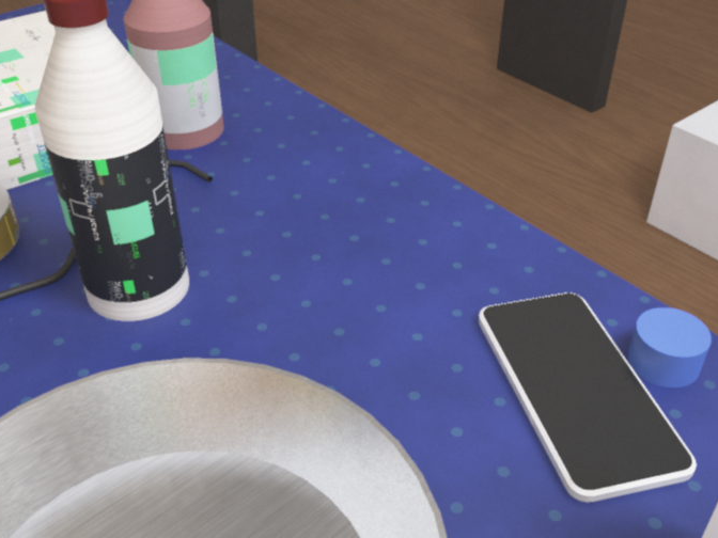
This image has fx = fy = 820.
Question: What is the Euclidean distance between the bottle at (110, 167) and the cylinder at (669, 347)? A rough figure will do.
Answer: ~0.32 m

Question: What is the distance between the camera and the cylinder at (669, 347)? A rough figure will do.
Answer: About 0.46 m from the camera.

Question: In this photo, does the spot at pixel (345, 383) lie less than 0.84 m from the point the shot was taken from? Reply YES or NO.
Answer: YES.

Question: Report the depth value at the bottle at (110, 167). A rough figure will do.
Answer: It's 0.44 m away.

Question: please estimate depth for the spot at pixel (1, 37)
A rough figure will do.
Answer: Depth: 0.70 m.

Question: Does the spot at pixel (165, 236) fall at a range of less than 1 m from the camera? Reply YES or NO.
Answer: YES.

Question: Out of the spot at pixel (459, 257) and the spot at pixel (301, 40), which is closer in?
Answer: I'd say the spot at pixel (459, 257).

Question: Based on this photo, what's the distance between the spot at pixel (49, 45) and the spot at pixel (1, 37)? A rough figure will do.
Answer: Somewhere around 0.05 m.

